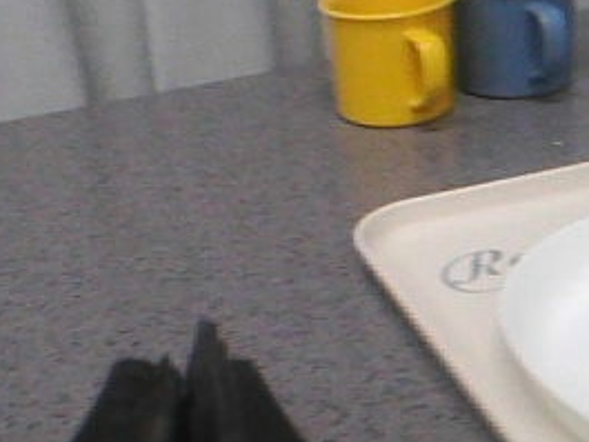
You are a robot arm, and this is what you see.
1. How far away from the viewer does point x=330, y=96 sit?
0.687 meters or so.
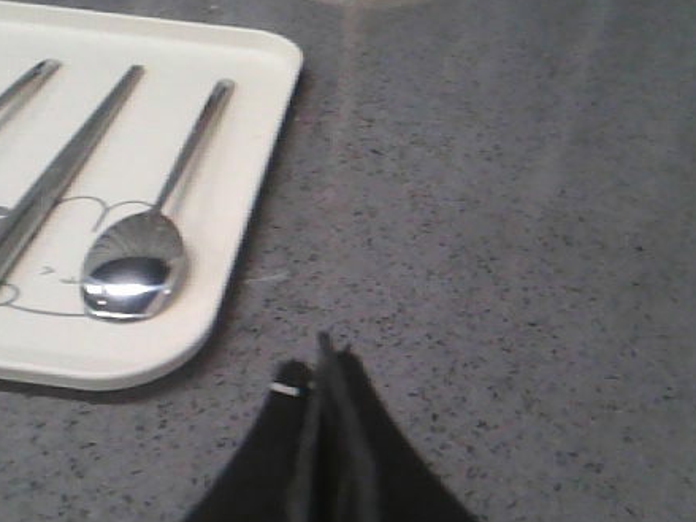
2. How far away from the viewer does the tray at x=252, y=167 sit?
0.358 meters or so.
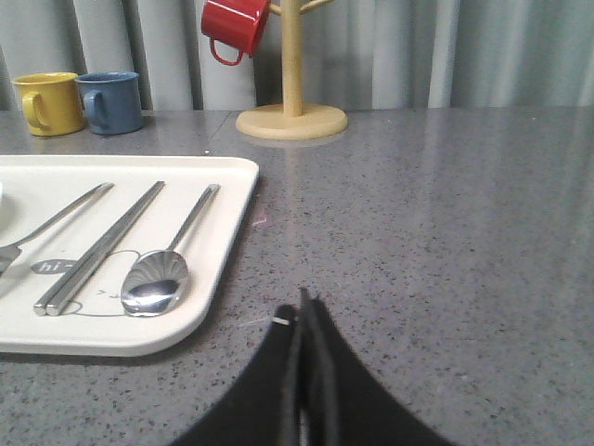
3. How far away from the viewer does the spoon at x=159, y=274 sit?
0.271 meters or so.
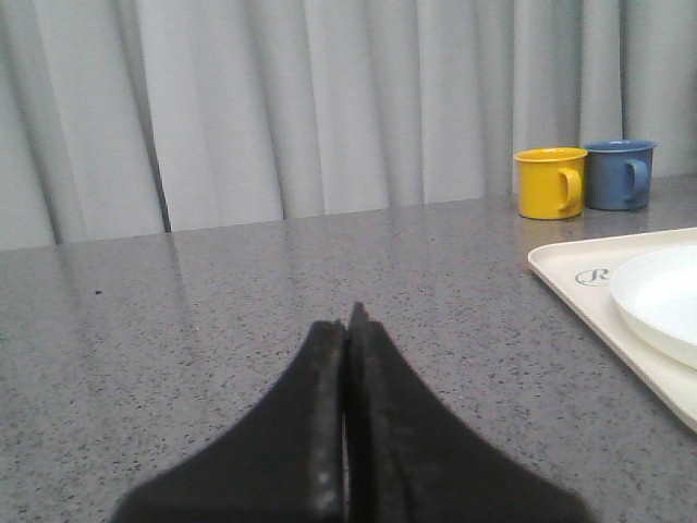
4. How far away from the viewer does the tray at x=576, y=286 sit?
0.408 meters or so.
